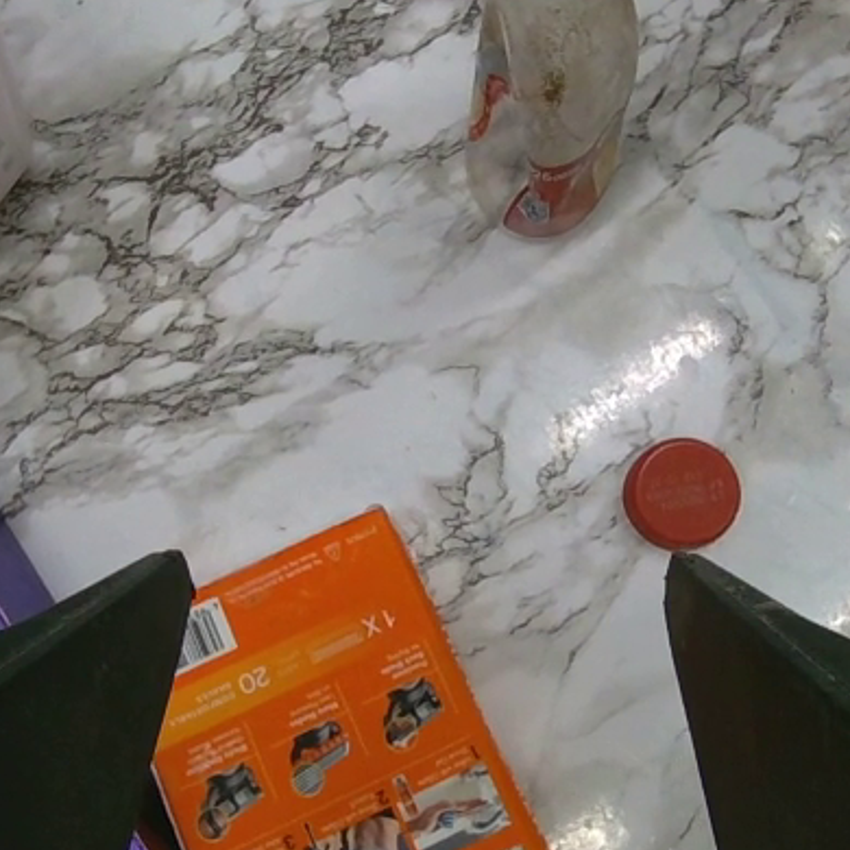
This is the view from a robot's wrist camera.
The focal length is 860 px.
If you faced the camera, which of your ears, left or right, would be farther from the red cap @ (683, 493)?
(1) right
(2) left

(1) right

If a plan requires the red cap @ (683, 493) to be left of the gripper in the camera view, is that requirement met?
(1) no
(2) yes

(1) no

